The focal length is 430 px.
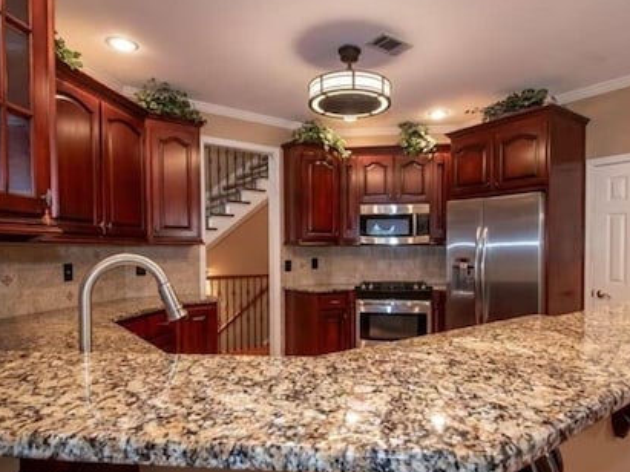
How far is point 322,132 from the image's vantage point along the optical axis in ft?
14.0

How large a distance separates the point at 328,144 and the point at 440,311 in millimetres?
2003

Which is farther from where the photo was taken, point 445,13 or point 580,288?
point 580,288

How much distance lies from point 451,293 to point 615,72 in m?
2.14

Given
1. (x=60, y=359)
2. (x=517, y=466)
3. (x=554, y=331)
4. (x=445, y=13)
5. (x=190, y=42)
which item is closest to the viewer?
(x=517, y=466)

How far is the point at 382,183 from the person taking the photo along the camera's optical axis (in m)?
4.45

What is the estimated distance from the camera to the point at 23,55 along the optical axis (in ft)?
4.28

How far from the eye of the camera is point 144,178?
3.18 meters

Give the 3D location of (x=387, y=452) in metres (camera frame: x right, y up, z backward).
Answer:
(0.08, -0.23, -0.44)

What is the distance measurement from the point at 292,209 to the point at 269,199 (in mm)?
286

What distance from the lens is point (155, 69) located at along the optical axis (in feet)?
10.8

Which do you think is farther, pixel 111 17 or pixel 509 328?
pixel 111 17

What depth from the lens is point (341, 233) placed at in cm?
445

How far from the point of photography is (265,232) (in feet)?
24.4

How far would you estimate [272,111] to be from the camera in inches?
165

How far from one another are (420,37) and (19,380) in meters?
2.69

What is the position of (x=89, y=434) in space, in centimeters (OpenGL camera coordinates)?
(-26, -23, -51)

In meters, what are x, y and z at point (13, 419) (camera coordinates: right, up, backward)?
(-0.38, -0.23, -0.57)

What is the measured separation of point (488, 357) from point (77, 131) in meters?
2.60

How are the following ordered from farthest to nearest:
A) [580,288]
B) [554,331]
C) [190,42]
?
[580,288] > [190,42] > [554,331]

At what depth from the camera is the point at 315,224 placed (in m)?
4.34

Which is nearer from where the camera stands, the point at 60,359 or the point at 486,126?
the point at 60,359

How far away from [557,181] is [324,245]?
2296 millimetres
